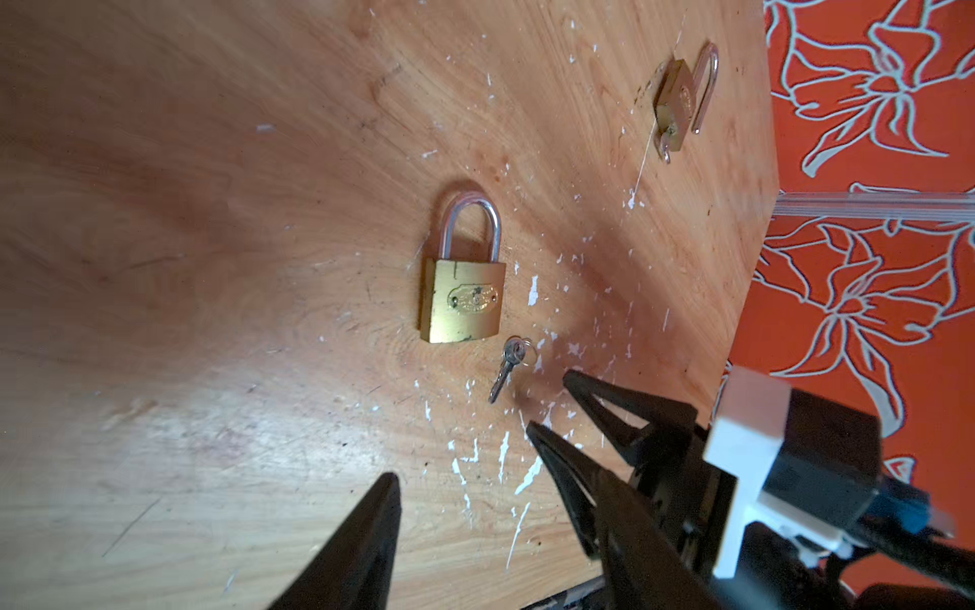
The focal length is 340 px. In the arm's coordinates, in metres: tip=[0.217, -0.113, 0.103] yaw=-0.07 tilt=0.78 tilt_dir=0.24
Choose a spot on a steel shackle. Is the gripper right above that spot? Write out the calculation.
Steel shackle: pixel (472, 197)
Spot straight below the gripper: (355, 373)
Error right in the image ≈ 0.061 m
Error up in the image ≈ 0.073 m
Image right, in the arm's axes = (cos(yaw), sin(yaw)) = (cos(-0.07), sin(-0.07)) = (0.998, -0.070)
Image up, in the arm's axes = (-sin(yaw), cos(yaw)) = (0.070, 0.998)
Move = error right × image right + error up × image up = 0.061 × (0.998, -0.070) + 0.073 × (0.070, 0.998) = (0.066, 0.069) m
New position = tip + move = (0.217, -0.113) + (0.066, 0.069) = (0.283, -0.044) m
Distance to move = √(0.066² + 0.069²) = 0.095 m
Lined up (within 0.02 m)? 0.095 ≥ 0.02, so no
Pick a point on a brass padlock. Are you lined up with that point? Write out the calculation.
Brass padlock: pixel (462, 286)
Spot straight below the gripper: (355, 373)
Error right in the image ≈ 0.051 m
Error up in the image ≈ 0.033 m
Image right, in the arm's axes = (cos(yaw), sin(yaw)) = (cos(-0.07), sin(-0.07)) = (0.998, -0.070)
Image up, in the arm's axes = (-sin(yaw), cos(yaw)) = (0.070, 0.998)
Move = error right × image right + error up × image up = 0.051 × (0.998, -0.070) + 0.033 × (0.070, 0.998) = (0.053, 0.029) m
New position = tip + move = (0.217, -0.113) + (0.053, 0.029) = (0.270, -0.084) m
Distance to move = √(0.053² + 0.029²) = 0.060 m
Lined up (within 0.02 m)? 0.060 ≥ 0.02, so no
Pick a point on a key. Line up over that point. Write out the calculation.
Key: pixel (519, 350)
Spot straight below the gripper: (355, 373)
Error right in the image ≈ 0.111 m
Error up in the image ≈ -0.021 m (as if seen from straight overhead; perspective puts the point's pixel above the landing spot)
Image right, in the arm's axes = (cos(yaw), sin(yaw)) = (cos(-0.07), sin(-0.07)) = (0.998, -0.070)
Image up, in the arm's axes = (-sin(yaw), cos(yaw)) = (0.070, 0.998)
Move = error right × image right + error up × image up = 0.111 × (0.998, -0.070) + (-0.021) × (0.070, 0.998) = (0.109, -0.029) m
New position = tip + move = (0.217, -0.113) + (0.109, -0.029) = (0.326, -0.142) m
Distance to move = √(0.109² + (-0.029)²) = 0.113 m
Lined up already (within 0.02 m)? 0.113 ≥ 0.02, so no
